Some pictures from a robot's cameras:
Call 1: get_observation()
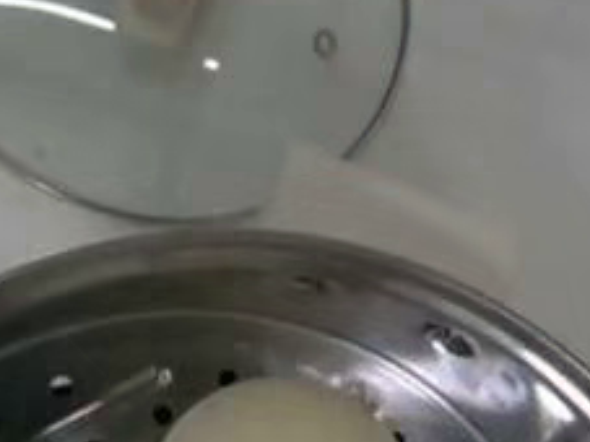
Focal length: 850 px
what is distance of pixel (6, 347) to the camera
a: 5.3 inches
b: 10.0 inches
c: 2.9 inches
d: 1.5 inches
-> b
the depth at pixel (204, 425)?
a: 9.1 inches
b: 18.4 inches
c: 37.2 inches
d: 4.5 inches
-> a
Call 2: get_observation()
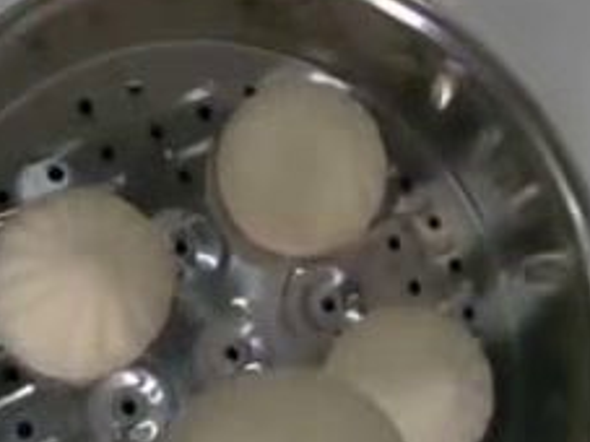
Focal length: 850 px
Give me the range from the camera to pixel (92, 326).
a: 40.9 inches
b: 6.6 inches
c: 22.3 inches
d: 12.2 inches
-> d
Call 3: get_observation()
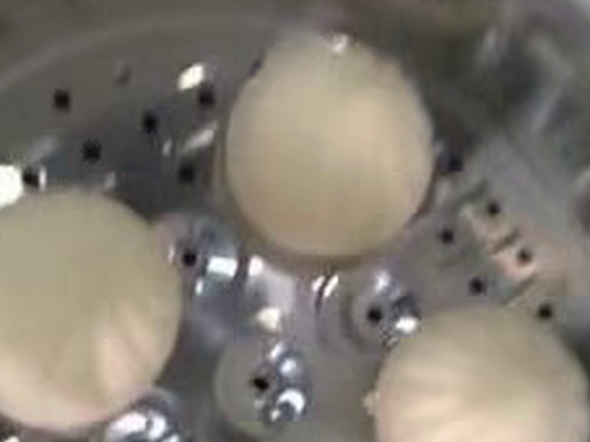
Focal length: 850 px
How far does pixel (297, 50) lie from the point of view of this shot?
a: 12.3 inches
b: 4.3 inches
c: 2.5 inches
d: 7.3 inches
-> a
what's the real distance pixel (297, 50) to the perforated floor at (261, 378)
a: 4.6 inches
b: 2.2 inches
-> a
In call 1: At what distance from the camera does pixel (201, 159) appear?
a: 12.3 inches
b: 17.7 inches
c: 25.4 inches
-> b
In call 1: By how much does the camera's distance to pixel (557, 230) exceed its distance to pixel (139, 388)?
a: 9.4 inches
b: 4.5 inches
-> a
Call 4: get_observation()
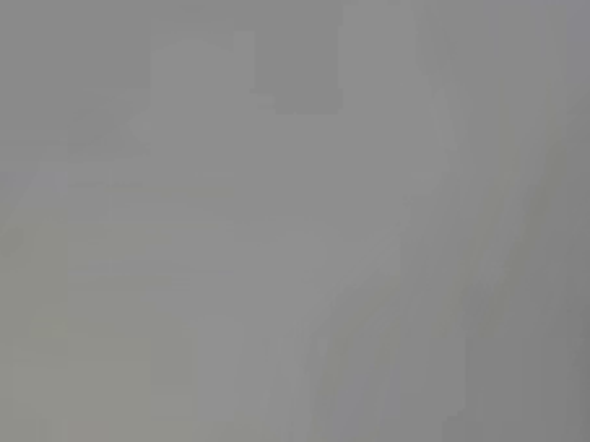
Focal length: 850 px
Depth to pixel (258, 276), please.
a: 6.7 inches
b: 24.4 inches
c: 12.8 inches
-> b
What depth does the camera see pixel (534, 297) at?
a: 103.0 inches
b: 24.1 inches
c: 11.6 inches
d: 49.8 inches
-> b
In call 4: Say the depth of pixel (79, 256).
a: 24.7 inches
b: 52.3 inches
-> a
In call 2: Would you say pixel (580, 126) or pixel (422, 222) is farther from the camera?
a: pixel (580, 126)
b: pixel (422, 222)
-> a
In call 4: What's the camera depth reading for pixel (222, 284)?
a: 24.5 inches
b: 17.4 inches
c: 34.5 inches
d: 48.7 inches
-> a
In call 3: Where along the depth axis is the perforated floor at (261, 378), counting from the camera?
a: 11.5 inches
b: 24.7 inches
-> a
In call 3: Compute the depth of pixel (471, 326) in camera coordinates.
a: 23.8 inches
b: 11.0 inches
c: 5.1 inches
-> b
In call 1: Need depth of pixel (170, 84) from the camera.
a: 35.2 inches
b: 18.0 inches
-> b
